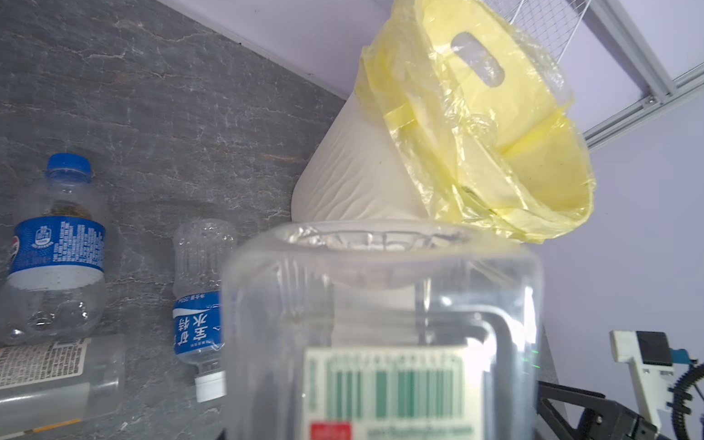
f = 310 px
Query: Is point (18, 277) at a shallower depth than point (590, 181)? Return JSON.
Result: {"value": true}
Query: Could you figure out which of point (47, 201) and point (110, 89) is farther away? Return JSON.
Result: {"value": "point (110, 89)"}
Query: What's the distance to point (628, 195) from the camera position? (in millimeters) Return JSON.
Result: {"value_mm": 659}
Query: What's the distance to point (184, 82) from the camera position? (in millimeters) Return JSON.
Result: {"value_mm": 449}
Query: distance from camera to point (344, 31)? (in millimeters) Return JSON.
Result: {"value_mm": 549}
